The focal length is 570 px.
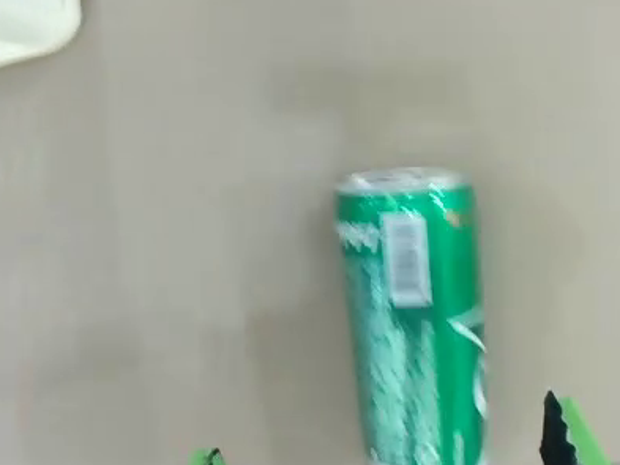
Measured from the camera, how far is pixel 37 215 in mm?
236

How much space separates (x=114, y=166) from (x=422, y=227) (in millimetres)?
131

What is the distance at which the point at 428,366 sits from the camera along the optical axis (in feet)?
0.626

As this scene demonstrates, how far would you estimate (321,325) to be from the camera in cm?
24.0

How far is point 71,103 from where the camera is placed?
228mm

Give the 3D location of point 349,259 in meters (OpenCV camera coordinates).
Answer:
(0.014, 0.009, 0.196)

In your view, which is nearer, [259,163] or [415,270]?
[415,270]

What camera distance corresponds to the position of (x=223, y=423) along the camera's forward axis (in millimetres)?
250

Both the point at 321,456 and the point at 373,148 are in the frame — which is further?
the point at 321,456

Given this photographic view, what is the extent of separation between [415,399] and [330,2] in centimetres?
15.7

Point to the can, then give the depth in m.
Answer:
(412, 339), 0.190 m

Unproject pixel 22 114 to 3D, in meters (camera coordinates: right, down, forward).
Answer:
(-0.127, -0.055, 0.229)

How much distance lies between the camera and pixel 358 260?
19.2 centimetres

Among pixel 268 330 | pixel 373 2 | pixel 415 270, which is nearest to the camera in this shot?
pixel 415 270

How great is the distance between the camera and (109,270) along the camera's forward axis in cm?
23.9

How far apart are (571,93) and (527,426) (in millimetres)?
154

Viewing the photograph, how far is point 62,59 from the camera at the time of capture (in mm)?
225

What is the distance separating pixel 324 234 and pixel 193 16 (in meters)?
0.105
